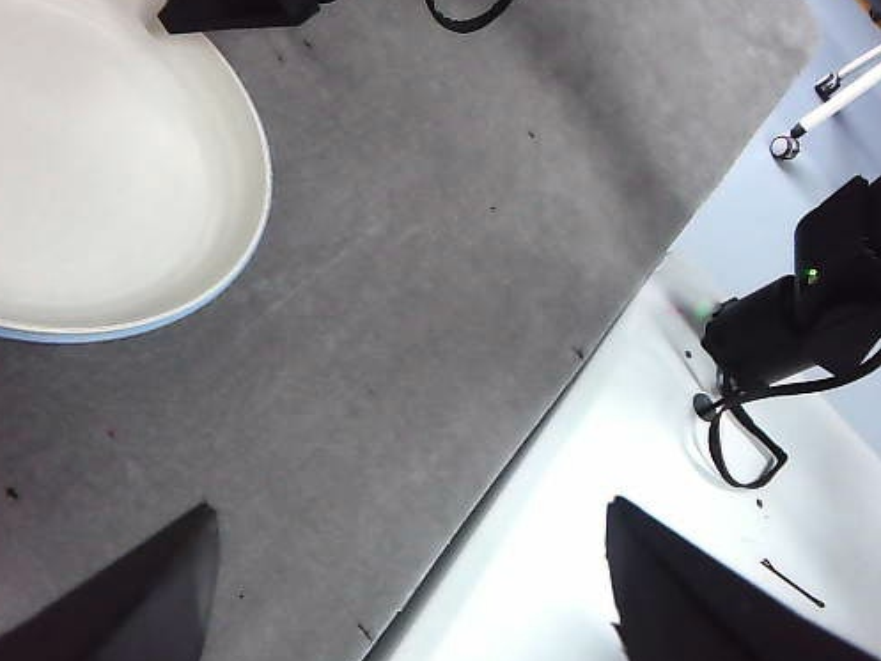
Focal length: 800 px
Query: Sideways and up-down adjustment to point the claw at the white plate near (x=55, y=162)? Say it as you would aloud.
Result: Left one hundred sixty-three millimetres; up fourteen millimetres
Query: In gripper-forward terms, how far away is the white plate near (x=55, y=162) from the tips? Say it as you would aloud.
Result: Two hundred sixty-five millimetres
